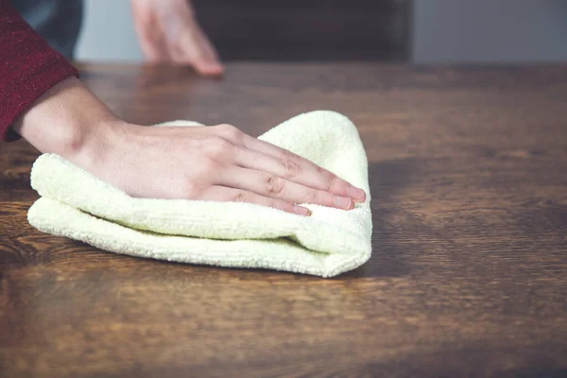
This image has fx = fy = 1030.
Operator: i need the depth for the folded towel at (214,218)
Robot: That's 26.0 in.
